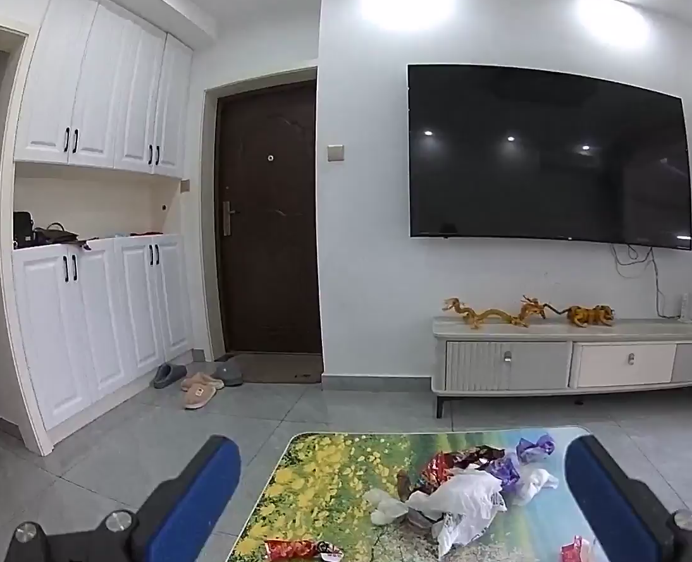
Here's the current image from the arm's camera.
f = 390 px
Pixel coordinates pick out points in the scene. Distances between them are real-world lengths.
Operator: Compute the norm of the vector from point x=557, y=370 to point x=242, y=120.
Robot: 266 cm
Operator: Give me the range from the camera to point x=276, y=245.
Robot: 275 cm
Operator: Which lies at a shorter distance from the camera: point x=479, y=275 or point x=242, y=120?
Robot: point x=479, y=275
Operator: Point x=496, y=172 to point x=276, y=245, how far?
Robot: 160 cm
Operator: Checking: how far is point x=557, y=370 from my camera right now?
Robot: 154 cm
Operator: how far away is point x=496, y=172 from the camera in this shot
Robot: 172 cm
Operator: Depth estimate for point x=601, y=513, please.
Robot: 7 cm
